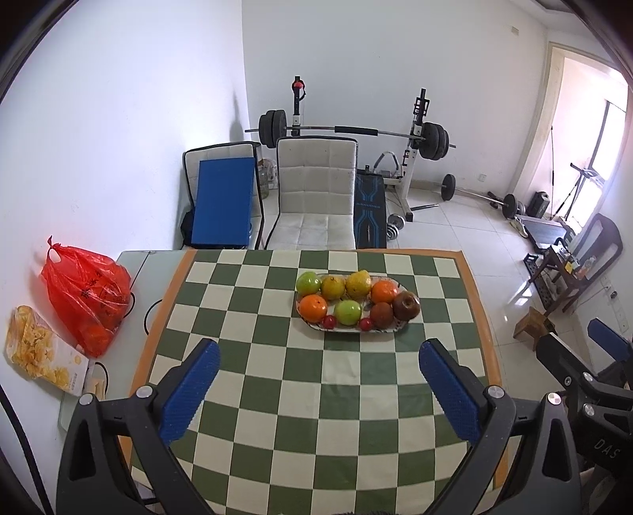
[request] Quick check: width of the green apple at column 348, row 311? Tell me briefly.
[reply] My estimate is 6.0 centimeters.
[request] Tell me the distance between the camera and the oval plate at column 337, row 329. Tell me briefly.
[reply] Maybe 50.4 centimeters.
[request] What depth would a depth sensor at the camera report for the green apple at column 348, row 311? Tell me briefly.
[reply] 49.6 centimeters, roughly.
